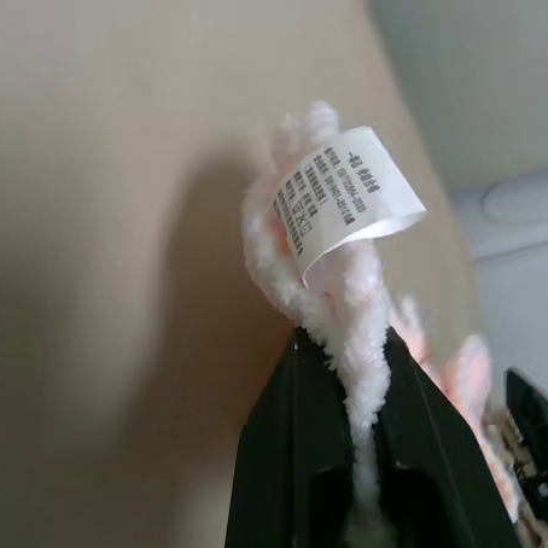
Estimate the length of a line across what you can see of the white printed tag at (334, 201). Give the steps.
True size ~ 2.6 cm
Endpoints: (285, 229), (397, 167)
Size in the image = sqrt((397 - 285)**2 + (229 - 167)**2) = 128 px
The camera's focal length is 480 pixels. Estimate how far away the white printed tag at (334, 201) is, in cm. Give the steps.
Depth = focal length * true size / size in the image = 480 * 2.6 / 128 = 9.8 cm
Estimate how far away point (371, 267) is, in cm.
8.2
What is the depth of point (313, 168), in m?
0.097
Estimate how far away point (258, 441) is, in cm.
6.3
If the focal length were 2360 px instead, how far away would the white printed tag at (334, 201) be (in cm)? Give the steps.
Depth = focal length * true size / size in the image = 2360 * 2.6 / 128 = 47.9 cm
